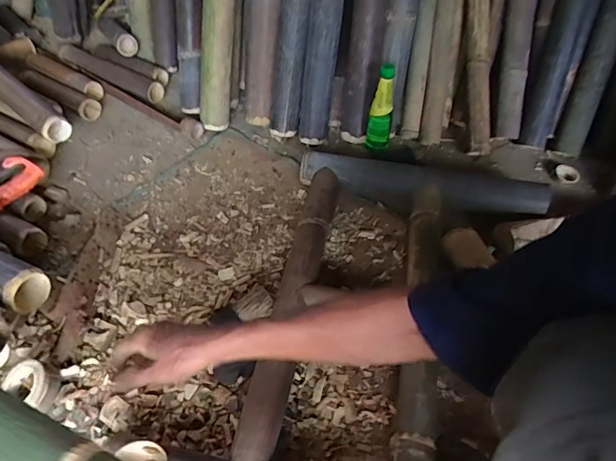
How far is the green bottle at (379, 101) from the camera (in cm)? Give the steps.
Opposite edges: (387, 62), (376, 150)
Actual span ≈ 19.8 cm
Span in the image = √((387 − 376)² + (150 − 62)²) = 89 px
Focal length ≈ 450 px
Depth = focal length × actual span / span in the image = 450 × 19.8 / 89 = 100.1 cm
